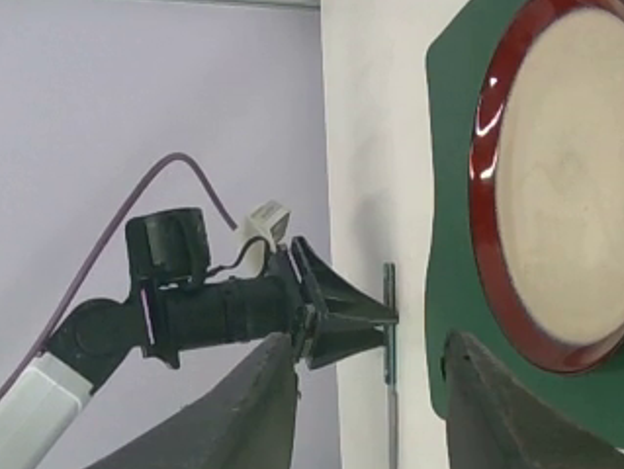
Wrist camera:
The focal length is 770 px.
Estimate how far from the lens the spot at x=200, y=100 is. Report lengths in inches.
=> 41 inches
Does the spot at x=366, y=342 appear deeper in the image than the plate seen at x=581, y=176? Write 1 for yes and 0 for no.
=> 1
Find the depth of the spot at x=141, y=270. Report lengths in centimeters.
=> 67 centimeters
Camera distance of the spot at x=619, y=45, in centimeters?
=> 34 centimeters
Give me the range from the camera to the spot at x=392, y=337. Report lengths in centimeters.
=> 71 centimeters
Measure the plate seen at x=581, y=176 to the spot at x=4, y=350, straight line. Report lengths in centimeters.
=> 78 centimeters
